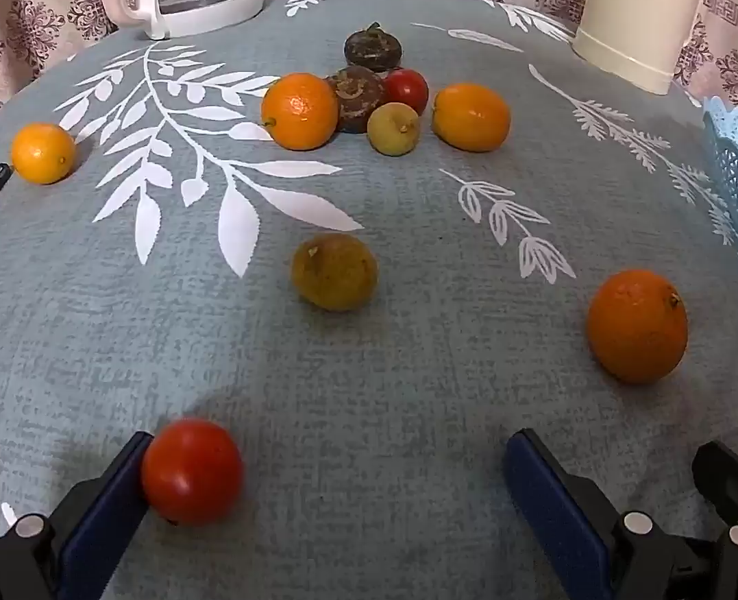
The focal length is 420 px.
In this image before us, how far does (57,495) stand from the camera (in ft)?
0.295

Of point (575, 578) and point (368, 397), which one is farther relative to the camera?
point (368, 397)

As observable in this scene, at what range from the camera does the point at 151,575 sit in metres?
0.082

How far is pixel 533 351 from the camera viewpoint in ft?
0.440

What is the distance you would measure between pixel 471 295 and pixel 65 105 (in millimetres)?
326

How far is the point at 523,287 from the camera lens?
0.153 m

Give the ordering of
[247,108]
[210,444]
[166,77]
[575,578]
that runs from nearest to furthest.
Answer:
[575,578] → [210,444] → [247,108] → [166,77]

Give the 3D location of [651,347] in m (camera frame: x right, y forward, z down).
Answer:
(0.092, 0.114, 0.014)

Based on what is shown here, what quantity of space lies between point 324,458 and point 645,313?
109 mm

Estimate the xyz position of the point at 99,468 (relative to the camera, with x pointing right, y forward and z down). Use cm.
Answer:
(-7.8, 9.8, 4.9)

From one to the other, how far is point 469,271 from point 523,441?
7.3 cm

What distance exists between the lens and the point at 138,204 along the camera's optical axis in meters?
0.173

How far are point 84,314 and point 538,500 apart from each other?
159mm

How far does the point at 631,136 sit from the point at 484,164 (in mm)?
149

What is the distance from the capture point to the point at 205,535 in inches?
3.60

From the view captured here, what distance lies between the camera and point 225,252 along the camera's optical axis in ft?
0.507

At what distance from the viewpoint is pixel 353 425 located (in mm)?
115

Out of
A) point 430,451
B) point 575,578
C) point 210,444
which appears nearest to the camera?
point 575,578

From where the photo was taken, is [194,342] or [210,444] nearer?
[210,444]

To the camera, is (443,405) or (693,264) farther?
(693,264)

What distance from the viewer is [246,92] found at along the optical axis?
0.246m

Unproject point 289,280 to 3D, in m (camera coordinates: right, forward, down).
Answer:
(-0.028, 0.148, -0.007)

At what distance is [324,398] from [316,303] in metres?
0.033
